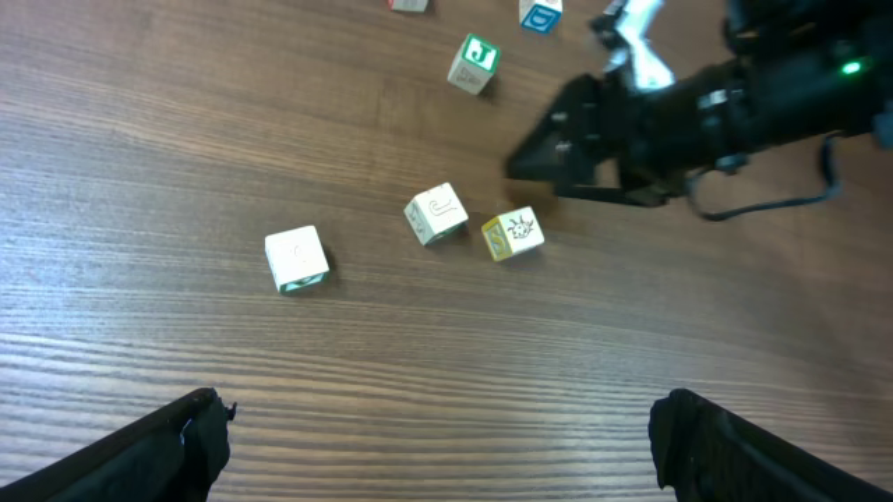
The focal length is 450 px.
Input: Width across the bird-marked cube at (512, 232), please. In mm, please.
Output: Around 40 millimeters across.
Input: Which object, the pale cube at (544, 23) or the bird-marked cube at (512, 232), has more distance to the camera?
Output: The farther one is the pale cube.
Input: What is the direct line distance between the bird-marked cube at (512, 232) and the pale cube at (544, 23) in mm?
Output: Estimated: 229 millimeters.
